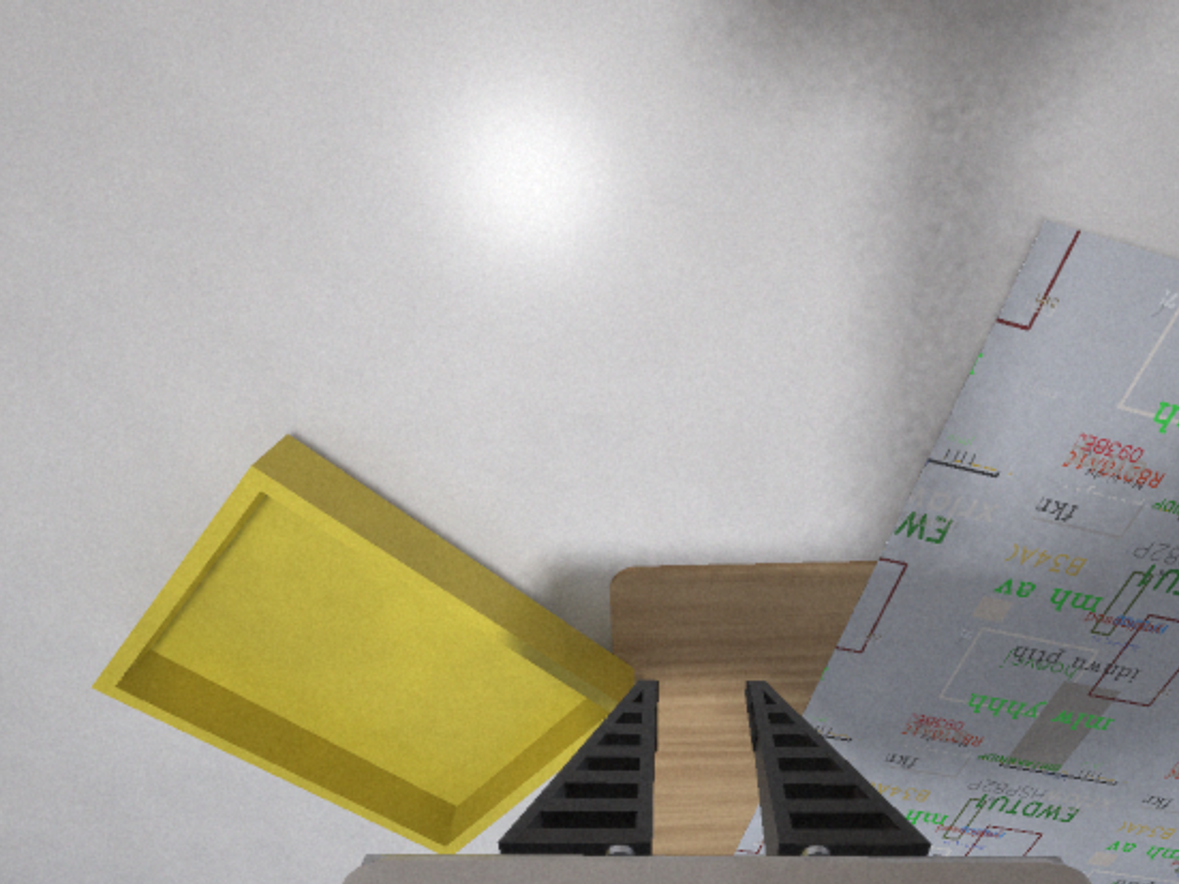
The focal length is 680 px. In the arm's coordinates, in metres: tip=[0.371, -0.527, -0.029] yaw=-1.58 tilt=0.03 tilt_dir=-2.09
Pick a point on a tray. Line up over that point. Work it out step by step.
Tray: pixel (362, 658)
Going straight down, the gripper lands at: (691, 574)
Offset right in the image ≈ -0.108 m
Offset up in the image ≈ -0.031 m
Image right, in the arm's axes = (cos(yaw), sin(yaw)) = (cos(-1.58), sin(-1.58)) = (-0.009, -1.000)
Image up, in the arm's axes = (-sin(yaw), cos(yaw)) = (1.000, -0.009)
Move = offset right × image right + offset up × image up = -0.108 × (-0.009, -1.000) + (-0.031) × (1.000, -0.009) = (-0.030, 0.108) m
Target = tip + move = (0.371, -0.527) + (-0.030, 0.108) = (0.341, -0.419) m
Length of the move = √((-0.030)² + 0.108²) = 0.112 m
Already lined up (within 0.02 m)? 0.112 ≥ 0.02, so no
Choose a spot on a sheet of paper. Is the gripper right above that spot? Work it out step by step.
Sheet of paper: pixel (1115, 578)
Going straight down, the gripper lands at: (691, 574)
Offset right in the image ≈ 0.137 m
Offset up in the image ≈ -0.002 m
Image right, in the arm's axes = (cos(yaw), sin(yaw)) = (cos(-1.58), sin(-1.58)) = (-0.009, -1.000)
Image up, in the arm's axes = (-sin(yaw), cos(yaw)) = (1.000, -0.009)
Move = offset right × image right + offset up × image up = 0.137 × (-0.009, -1.000) + (-0.002) × (1.000, -0.009) = (-0.003, -0.137) m
Target = tip + move = (0.371, -0.527) + (-0.003, -0.137) = (0.368, -0.664) m
Length of the move = √((-0.003)² + (-0.137)²) = 0.137 m
Lined up (within 0.02 m)? 0.137 ≥ 0.02, so no
